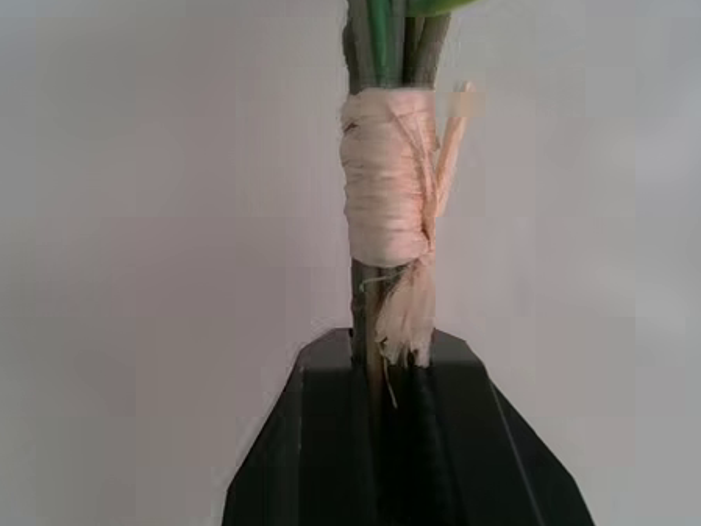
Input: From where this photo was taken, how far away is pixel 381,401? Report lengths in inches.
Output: 3.0 in, roughly.
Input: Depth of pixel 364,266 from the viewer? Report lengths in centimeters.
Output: Depth: 7.9 cm.
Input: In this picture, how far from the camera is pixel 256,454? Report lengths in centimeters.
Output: Roughly 6.5 cm from the viewpoint.
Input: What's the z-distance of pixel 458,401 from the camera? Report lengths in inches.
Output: Around 2.7 in.
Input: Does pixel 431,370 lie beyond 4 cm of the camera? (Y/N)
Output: Y
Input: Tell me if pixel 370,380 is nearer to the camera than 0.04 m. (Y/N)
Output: N
